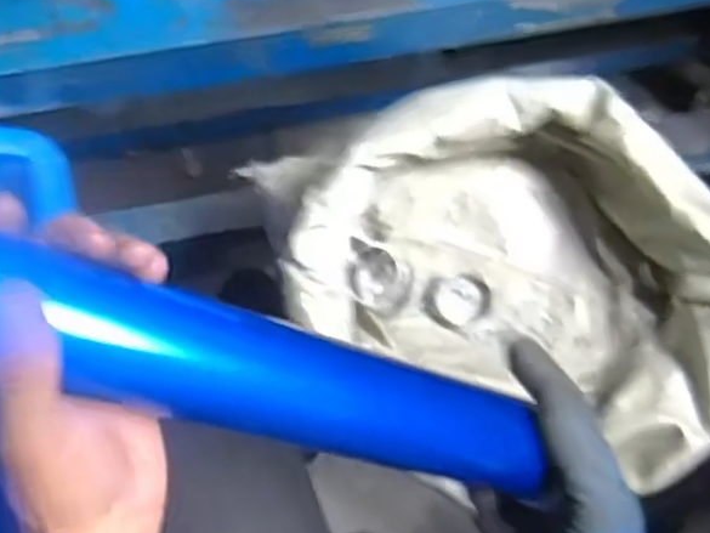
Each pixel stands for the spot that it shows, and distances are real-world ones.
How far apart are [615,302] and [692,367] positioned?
99mm

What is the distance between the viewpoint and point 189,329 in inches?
13.69

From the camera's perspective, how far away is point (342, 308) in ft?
2.25

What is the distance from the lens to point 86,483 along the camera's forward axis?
284mm

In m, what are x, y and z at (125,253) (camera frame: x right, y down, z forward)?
(-0.087, -0.005, 0.306)

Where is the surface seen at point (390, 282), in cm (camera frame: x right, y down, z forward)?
(3.4, 1.5, 77.1)

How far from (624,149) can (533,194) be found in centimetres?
10.1

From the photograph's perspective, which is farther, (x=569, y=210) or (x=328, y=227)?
(x=569, y=210)

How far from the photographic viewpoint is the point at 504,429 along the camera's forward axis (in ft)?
1.32

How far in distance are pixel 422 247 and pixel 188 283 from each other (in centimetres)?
31.5

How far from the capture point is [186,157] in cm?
113.9

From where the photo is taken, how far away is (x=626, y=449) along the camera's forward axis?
0.65 metres

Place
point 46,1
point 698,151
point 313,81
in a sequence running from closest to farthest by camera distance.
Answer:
point 46,1, point 313,81, point 698,151

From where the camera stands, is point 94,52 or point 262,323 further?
point 94,52

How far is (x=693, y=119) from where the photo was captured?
110.0cm

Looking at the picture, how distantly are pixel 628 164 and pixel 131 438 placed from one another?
49.6cm

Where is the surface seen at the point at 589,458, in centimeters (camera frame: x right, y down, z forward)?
(11.7, 9.6, 39.6)

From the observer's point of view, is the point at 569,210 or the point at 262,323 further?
the point at 569,210

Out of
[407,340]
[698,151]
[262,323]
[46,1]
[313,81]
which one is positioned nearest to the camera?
[262,323]

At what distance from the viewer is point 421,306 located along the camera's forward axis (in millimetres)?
759

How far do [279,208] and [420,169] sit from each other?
135 millimetres

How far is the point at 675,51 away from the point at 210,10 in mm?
706

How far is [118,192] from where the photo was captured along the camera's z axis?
1126mm
